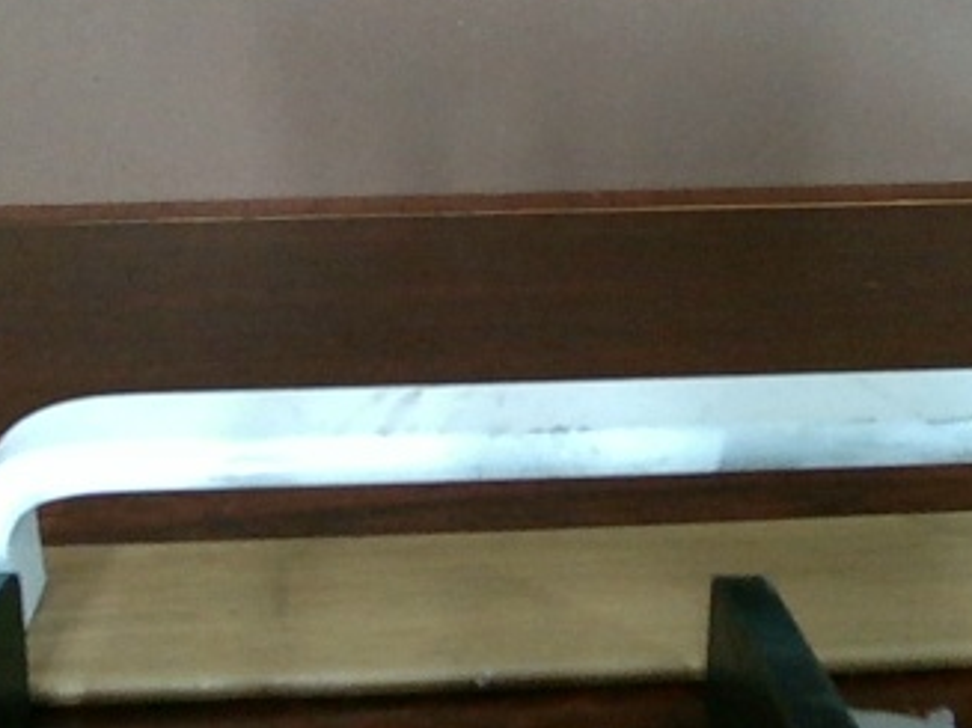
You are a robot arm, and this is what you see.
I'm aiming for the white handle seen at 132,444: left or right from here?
Left, judging by the image.
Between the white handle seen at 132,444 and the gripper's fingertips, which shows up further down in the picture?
In the picture, the gripper's fingertips appear further down.
